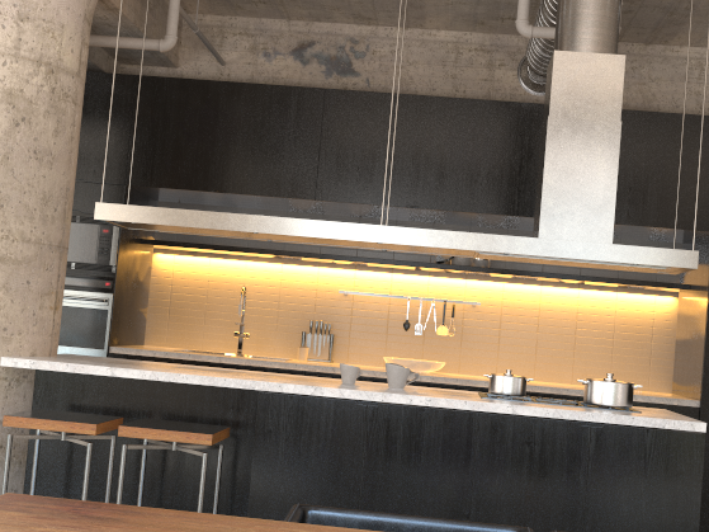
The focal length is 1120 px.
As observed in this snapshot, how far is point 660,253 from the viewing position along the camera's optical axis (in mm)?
5677

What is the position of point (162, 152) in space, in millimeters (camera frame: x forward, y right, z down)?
(8499, -1448, -854)

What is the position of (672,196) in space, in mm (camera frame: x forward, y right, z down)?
(8195, 2317, -508)

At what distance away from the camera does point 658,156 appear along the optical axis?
27.0ft

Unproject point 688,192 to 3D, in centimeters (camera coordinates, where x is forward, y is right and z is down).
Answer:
(819, 243, -53)

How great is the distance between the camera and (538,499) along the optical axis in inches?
214

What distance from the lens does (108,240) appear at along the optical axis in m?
8.49

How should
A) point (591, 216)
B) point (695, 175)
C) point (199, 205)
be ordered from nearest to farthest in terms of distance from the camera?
point (591, 216) < point (695, 175) < point (199, 205)

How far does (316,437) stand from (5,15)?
2.70 meters

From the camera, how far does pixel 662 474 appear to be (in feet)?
17.7

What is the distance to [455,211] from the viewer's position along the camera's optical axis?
831cm

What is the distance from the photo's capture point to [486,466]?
17.9 ft

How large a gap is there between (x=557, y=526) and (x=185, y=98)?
180 inches

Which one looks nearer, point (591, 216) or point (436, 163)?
point (591, 216)

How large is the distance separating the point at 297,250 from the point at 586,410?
14.0 feet

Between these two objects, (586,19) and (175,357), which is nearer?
(586,19)

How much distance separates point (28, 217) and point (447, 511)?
8.65 ft

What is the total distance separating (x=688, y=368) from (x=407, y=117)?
286cm

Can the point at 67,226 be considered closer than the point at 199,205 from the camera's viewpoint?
Yes

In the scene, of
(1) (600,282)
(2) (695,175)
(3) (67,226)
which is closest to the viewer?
(3) (67,226)

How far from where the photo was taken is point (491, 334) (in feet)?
30.3

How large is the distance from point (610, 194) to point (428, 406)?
4.73 feet

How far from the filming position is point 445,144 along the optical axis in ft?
27.4
